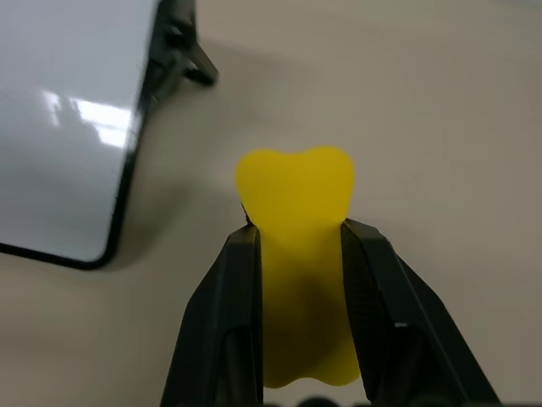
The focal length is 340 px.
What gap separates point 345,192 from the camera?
0.329 feet

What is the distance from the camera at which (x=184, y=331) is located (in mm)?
62

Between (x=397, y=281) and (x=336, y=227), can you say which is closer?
(x=397, y=281)

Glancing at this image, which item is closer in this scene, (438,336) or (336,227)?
(438,336)

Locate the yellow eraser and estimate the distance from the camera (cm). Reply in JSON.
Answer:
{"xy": [297, 194], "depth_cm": 9.7}

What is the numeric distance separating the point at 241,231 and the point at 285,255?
14mm

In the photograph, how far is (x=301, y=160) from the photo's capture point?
0.326ft

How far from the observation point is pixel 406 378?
63 millimetres

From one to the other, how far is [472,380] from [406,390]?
13 mm

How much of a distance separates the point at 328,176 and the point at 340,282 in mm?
31

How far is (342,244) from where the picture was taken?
93 mm

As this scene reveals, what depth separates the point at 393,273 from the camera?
0.069 metres

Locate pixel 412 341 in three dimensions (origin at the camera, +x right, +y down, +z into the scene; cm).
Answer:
(2.7, 2.5, 6.1)

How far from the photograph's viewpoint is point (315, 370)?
0.091 m

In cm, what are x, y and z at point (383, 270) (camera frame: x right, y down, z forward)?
(2.4, 1.4, 7.0)

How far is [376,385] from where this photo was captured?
6.8 centimetres
